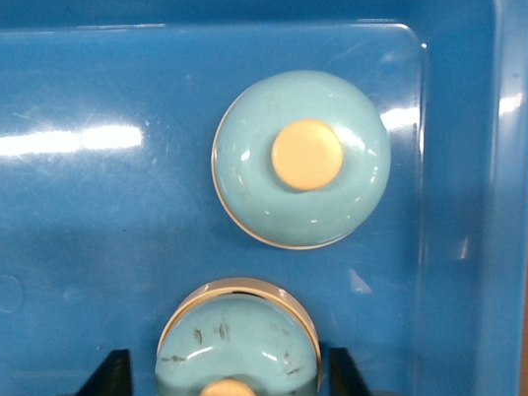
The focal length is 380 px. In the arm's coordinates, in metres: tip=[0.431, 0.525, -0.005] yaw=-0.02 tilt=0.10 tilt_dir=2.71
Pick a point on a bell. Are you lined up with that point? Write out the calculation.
Bell: at (237, 362)
Spot straight below the gripper: (229, 359)
Offset right in the image ≈ 0.010 m
Offset up in the image ≈ 0.018 m
Image right, in the arm's axes = (cos(yaw), sin(yaw)) = (cos(-0.02), sin(-0.02)) = (1.000, -0.020)
Image up, in the arm's axes = (-sin(yaw), cos(yaw)) = (0.020, 1.000)
Move = offset right × image right + offset up × image up = 0.010 × (1.000, -0.020) + 0.018 × (0.020, 1.000) = (0.010, 0.018) m
Target = tip + move = (0.431, 0.525) + (0.010, 0.018) = (0.441, 0.543) m
Distance to move = √(0.010² + 0.018²) = 0.021 m
Lined up (within 0.02 m)? 0.021 ≥ 0.02, so no
